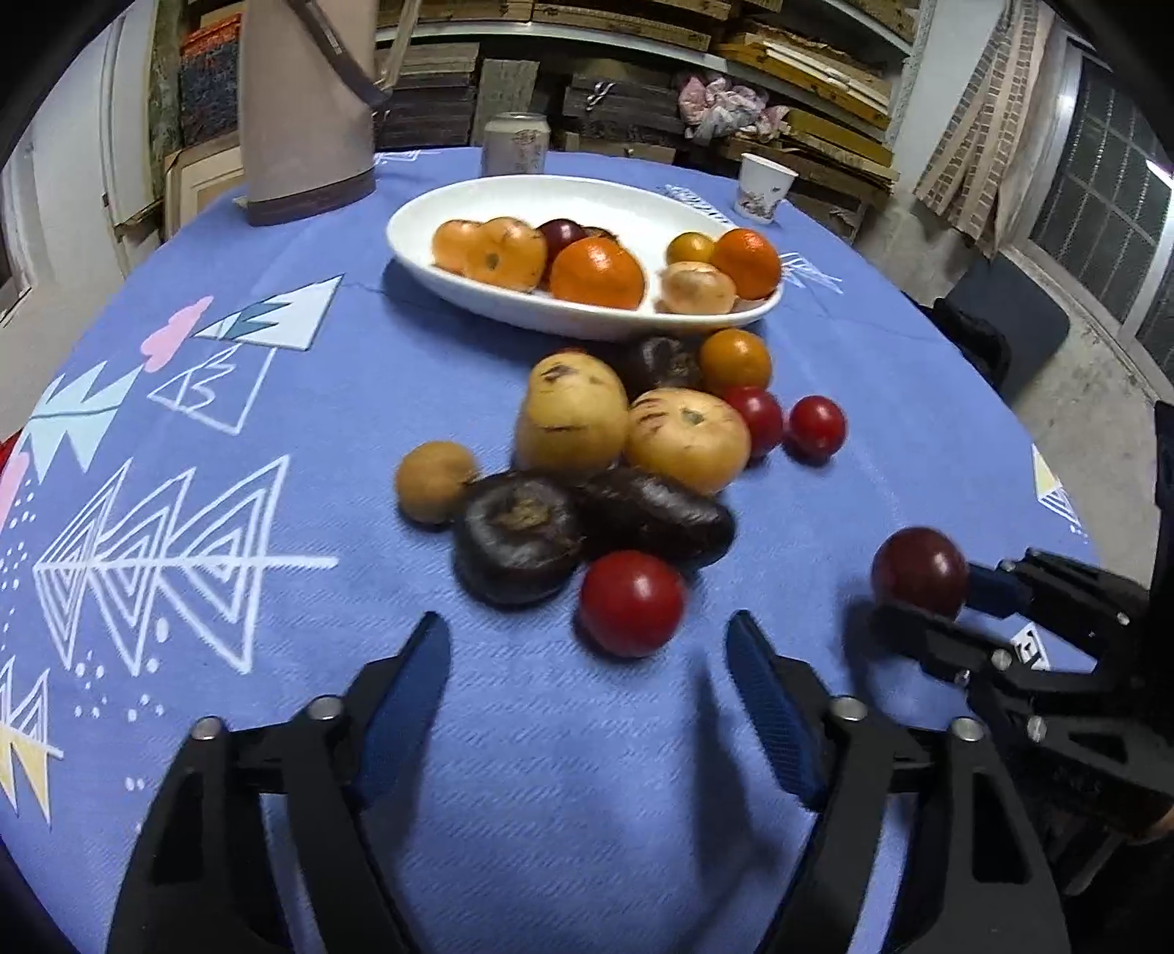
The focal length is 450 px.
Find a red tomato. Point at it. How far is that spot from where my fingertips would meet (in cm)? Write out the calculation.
Where the fingertips would meet: at (588, 617), depth ≈ 13.1 cm
Red tomato: at (630, 601), depth ≈ 11.7 cm
Forward = object depth - fingertip depth = 11.7 - 13.1 = -1.4 cm
Right of the fingertips ≈ 1.1 cm
Down from the fingertips ≈ -0.8 cm
Total distance = √(forward² + right² + down²) = √((-1.4)² + 1.1² + (-0.8)²) = 2.0 cm
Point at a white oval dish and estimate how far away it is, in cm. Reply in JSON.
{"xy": [513, 201], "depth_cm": 30.9}
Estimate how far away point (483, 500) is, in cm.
13.1
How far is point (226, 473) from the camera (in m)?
0.143
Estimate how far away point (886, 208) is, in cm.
120.4
